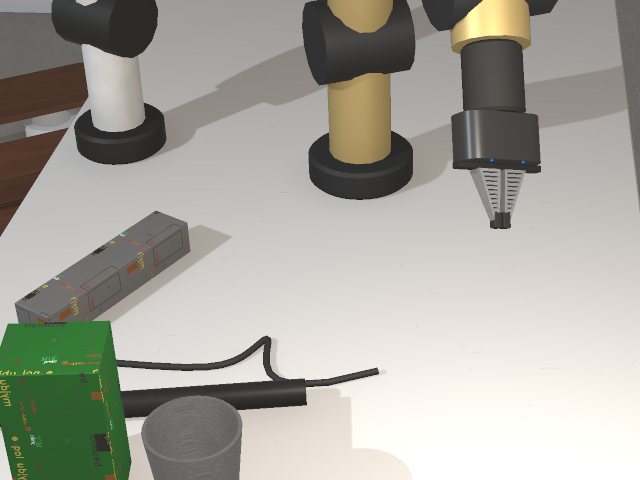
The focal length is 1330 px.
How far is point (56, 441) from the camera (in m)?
1.069
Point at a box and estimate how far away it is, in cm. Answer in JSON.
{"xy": [108, 272], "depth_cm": 135.9}
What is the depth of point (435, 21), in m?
1.221
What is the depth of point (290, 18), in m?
1.989
